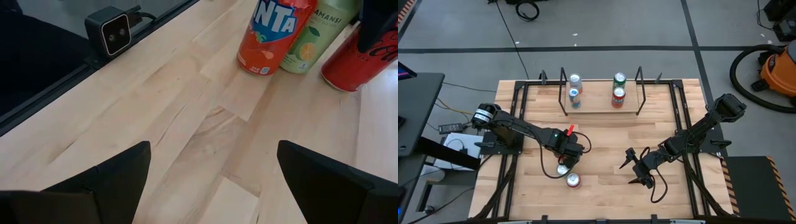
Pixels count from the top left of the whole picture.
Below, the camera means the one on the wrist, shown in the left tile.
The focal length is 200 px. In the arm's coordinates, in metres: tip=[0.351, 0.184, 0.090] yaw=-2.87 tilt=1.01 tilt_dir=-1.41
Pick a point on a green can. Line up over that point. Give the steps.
Green can: at (317, 28)
Spot straight below the gripper: (189, 196)
Gap right in the picture ≈ 0.144 m
Gap up in the picture ≈ 0.184 m
Picture right, in the arm's axes = (cos(yaw), sin(yaw)) = (cos(-2.87), sin(-2.87)) = (-0.963, -0.268)
Picture up, in the arm's axes = (-sin(yaw), cos(yaw)) = (0.268, -0.963)
Move = gap right × picture right + gap up × picture up = 0.144 × (-0.963, -0.268) + 0.184 × (0.268, -0.963) = (-0.089, -0.216) m
New position = tip + move = (0.351, 0.184) + (-0.089, -0.216) = (0.262, -0.032) m
Length of the move = √((-0.089)² + (-0.216)²) = 0.234 m
Lined up before moving (within 0.02 m)? 0.234 ≥ 0.02, so no
